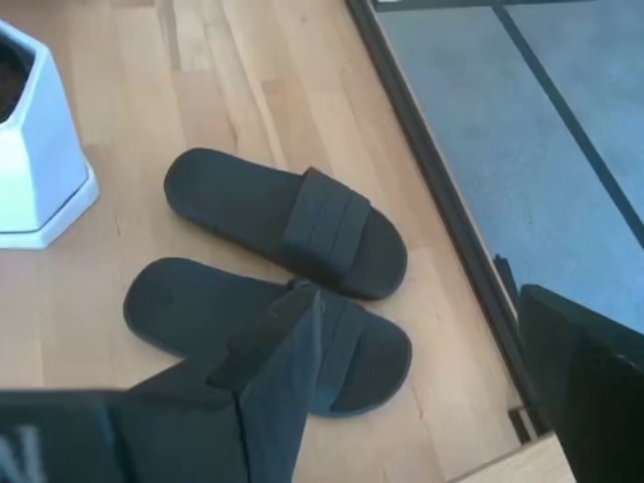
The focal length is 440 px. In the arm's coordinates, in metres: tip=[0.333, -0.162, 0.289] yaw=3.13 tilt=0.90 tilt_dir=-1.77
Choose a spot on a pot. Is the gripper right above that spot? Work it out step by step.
Pot: at (6, 141)
Going straight down, the gripper lands at: (302, 434)
Offset right in the picture ≈ -0.215 m
Offset up in the picture ≈ 0.153 m
Picture right, in the arm's axes = (cos(yaw), sin(yaw)) = (cos(3.13), sin(3.13)) = (-1.000, 0.012)
Picture up, in the arm's axes = (-sin(yaw), cos(yaw)) = (-0.012, -1.000)
Move = offset right · picture right + offset up · picture up = -0.215 · (-1.000, 0.012) + 0.153 · (-0.012, -1.000) = (0.213, -0.156) m
New position = tip + move = (0.333, -0.162) + (0.213, -0.156) = (0.546, -0.318) m
Distance to move = √(0.213² + (-0.156)²) = 0.264 m
Lined up (within 0.02 m)? 0.264 ≥ 0.02, so no
